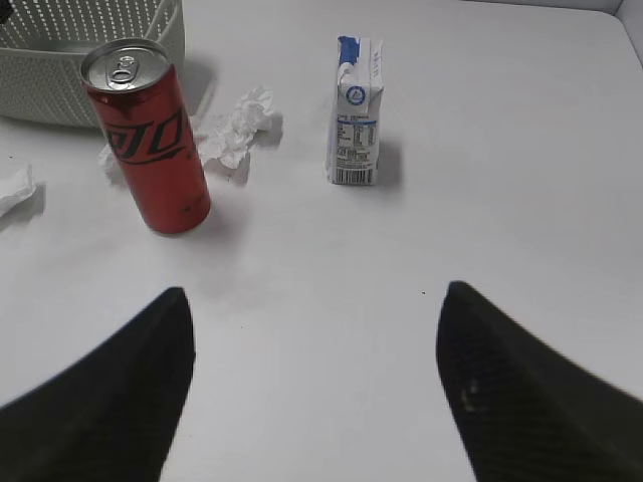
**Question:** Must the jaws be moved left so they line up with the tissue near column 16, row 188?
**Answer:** Yes

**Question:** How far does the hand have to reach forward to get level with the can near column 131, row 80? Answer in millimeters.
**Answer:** 203

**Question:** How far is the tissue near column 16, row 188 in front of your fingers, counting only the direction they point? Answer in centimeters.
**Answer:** 28.3

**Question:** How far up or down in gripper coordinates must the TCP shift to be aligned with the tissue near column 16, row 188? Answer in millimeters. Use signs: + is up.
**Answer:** -67

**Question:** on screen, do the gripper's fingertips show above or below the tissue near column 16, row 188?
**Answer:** Below

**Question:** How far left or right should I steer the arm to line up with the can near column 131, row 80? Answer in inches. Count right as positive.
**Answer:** -4.2

